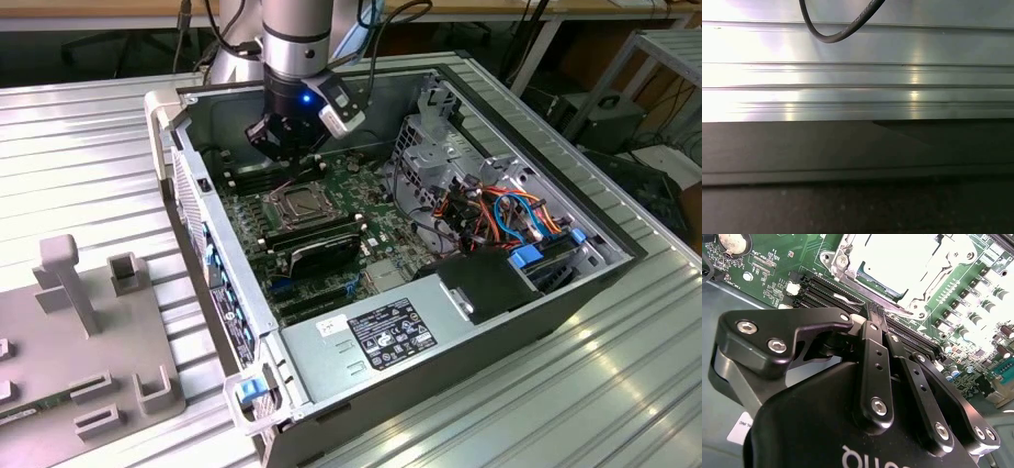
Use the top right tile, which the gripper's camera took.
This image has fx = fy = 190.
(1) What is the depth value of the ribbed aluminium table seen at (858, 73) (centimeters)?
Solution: It's about 22.2 cm away.
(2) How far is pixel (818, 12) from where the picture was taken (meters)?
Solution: Roughly 0.189 m.
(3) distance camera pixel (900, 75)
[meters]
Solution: Maybe 0.229 m.
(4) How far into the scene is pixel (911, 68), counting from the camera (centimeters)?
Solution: It's about 22.7 cm away.
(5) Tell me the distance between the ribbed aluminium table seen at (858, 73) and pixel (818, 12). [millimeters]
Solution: ~74 mm
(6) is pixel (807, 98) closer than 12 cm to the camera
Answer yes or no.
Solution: no
